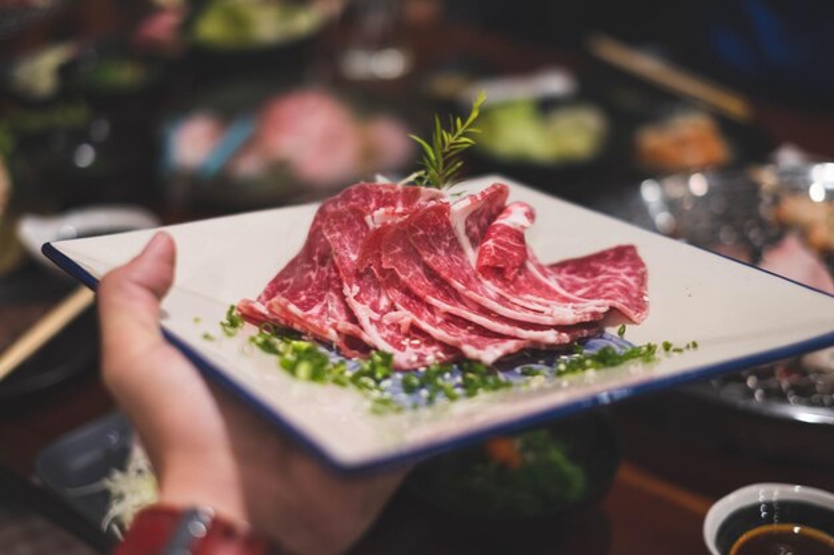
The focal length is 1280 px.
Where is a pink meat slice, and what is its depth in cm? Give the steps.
Pixel: (449, 296)
Edge pixels: (367, 245), (564, 344)
Apparent span = sqrt((564 - 367)^2 + (344 - 245)^2) = 220 px
Physical span: about 9.0 cm
Distance = focal length * physical span / apparent span = 1280 * 9.0 / 220 = 52.4 cm
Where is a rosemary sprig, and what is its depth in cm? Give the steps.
Pixel: (446, 148)
Edge pixels: (422, 185), (482, 92)
Apparent span = sqrt((482 - 422)^2 + (185 - 92)^2) = 111 px
Physical span: about 4.6 cm
Distance = focal length * physical span / apparent span = 1280 * 4.6 / 111 = 53.0 cm
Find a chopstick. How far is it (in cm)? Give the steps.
Pixel: (670, 77)
Edge pixels: (588, 40), (752, 113)
Apparent span = sqrt((752 - 588)^2 + (113 - 40)^2) = 180 px
Physical span: about 15.2 cm
Distance = focal length * physical span / apparent span = 1280 * 15.2 / 180 = 108.1 cm
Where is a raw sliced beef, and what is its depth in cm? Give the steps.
Pixel: (442, 280)
Edge pixels: (243, 300), (642, 288)
Apparent span = sqrt((642 - 243)^2 + (300 - 288)^2) = 399 px
Physical span: about 16.4 cm
Distance = focal length * physical span / apparent span = 1280 * 16.4 / 399 = 52.6 cm
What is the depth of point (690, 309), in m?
0.51
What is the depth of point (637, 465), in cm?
60.6
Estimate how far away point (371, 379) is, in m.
0.47
